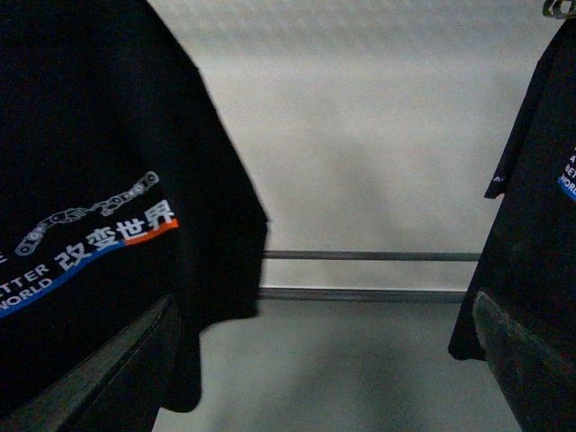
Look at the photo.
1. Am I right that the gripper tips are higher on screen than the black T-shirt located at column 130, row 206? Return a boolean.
false
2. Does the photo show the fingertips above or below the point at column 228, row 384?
above
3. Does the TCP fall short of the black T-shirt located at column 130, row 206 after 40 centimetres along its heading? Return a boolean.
false
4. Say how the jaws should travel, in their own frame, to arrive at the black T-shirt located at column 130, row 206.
left: 6.9 inches / down: 4.2 inches / forward: 10.1 inches
